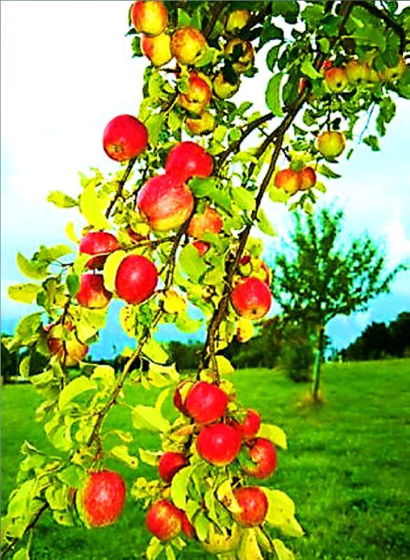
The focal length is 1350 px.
The real width of the red apple at x=103, y=498 is roughly 7 cm.
For the ripe red apple at x=165, y=202, the width is 7 cm.
In reality, the apple cluster at x=216, y=452 is 19 cm wide.
